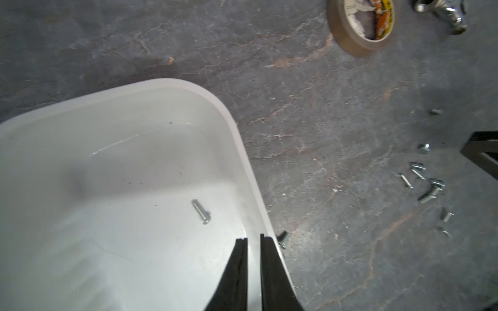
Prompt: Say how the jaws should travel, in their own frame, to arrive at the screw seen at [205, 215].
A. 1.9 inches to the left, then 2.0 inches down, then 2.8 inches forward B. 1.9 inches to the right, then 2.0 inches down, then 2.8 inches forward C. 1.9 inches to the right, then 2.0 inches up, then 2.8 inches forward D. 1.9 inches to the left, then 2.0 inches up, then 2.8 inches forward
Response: A.

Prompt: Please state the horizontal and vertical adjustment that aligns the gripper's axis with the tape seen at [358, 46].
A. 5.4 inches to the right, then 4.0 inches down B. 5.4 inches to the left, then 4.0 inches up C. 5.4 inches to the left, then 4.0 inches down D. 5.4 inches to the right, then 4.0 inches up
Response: D.

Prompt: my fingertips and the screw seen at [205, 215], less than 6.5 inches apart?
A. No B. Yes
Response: B.

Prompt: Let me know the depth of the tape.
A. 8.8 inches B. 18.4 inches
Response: A.

